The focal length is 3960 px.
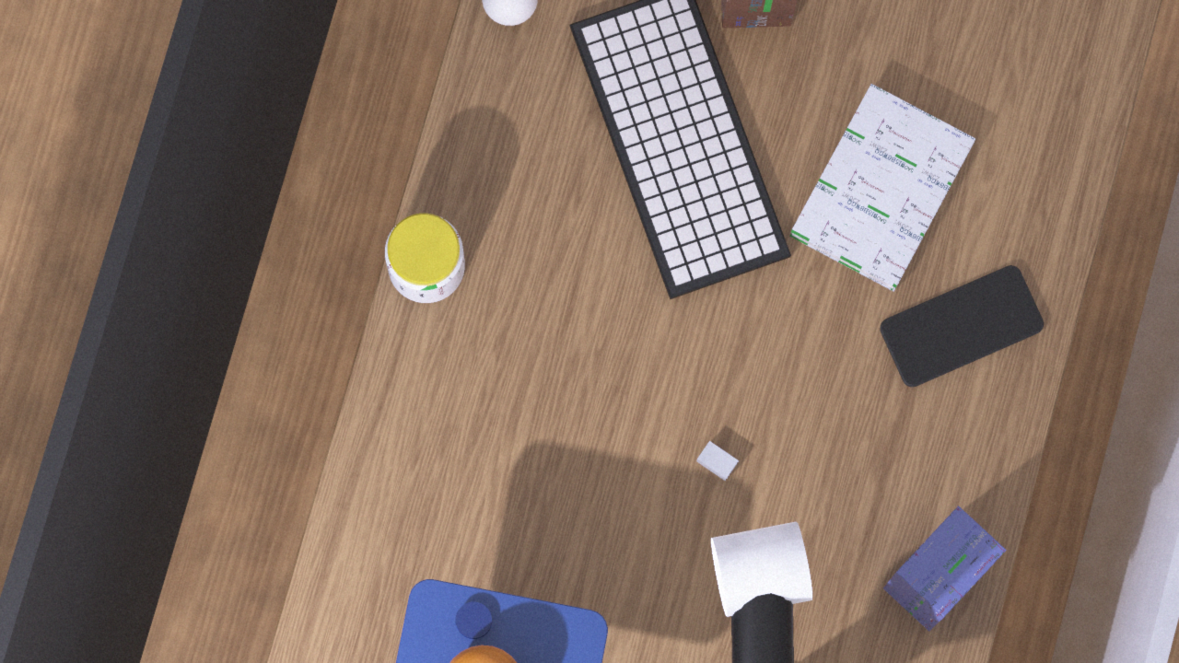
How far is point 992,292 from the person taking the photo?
4000 millimetres

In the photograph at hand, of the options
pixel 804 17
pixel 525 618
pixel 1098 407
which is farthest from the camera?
pixel 1098 407

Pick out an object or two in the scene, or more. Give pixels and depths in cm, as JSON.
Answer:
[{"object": "keyboard", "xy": [680, 143], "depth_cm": 401.4}, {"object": "book", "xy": [882, 187], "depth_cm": 400.3}]

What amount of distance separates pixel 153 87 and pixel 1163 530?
1451mm

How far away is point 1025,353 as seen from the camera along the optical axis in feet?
13.118

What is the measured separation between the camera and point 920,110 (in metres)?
4.016

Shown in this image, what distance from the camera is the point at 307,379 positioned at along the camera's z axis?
183.21 inches

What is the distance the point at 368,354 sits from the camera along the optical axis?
3.993 meters

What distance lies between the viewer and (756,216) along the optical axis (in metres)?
4.002

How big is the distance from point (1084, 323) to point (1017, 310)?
692 millimetres

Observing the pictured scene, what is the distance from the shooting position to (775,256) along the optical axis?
13.118ft

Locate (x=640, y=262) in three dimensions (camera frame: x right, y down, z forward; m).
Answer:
(0.052, -0.070, 4.010)

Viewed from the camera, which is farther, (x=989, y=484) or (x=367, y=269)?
(x=367, y=269)

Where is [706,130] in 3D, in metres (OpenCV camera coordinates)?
(0.119, -0.204, 4.016)

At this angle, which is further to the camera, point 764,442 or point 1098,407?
point 1098,407

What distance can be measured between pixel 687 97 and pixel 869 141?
190 millimetres

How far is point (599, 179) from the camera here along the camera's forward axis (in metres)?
4.024

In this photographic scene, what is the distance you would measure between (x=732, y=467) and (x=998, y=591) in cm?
29.4
